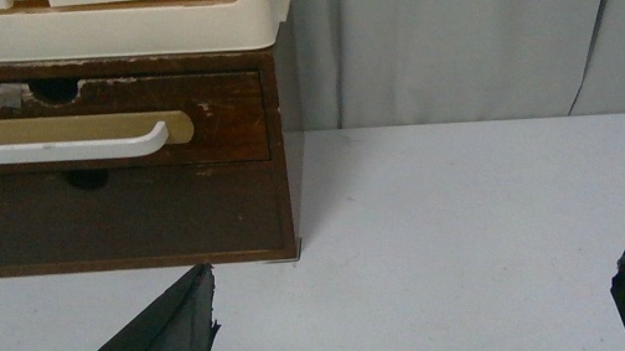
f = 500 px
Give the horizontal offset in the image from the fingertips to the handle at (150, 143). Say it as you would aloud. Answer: Left by seventeen centimetres.
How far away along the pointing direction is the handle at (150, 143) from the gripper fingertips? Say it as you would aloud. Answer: Twenty-six centimetres.
